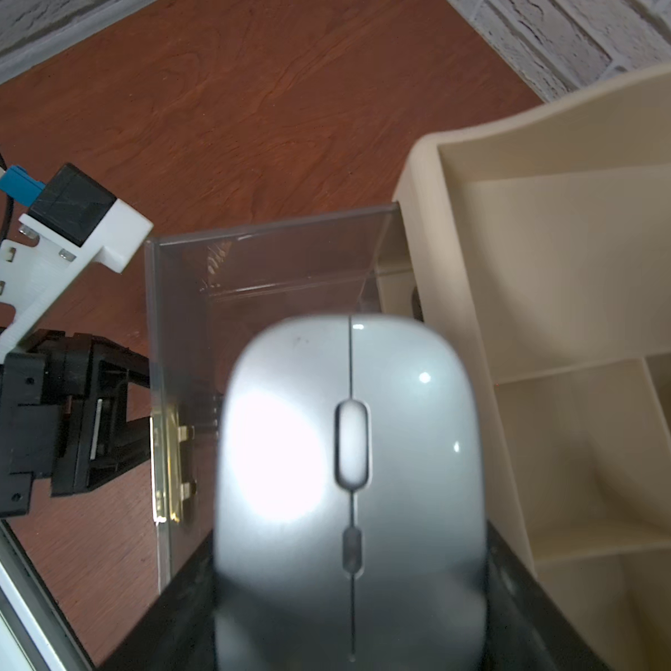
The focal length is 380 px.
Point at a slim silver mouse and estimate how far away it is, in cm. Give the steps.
Position in the image: (349, 532)
Edges: (216, 493), (482, 491)
Apparent span = √((482 − 216)² + (493 − 491)²) = 266 px
True span ≈ 5.4 cm
Distance from the camera = focal length × true span ÷ apparent span = 380 × 5.4 ÷ 266 = 7.7 cm
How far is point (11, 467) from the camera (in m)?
0.166
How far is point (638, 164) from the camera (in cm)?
16.8
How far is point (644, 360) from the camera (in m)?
0.124
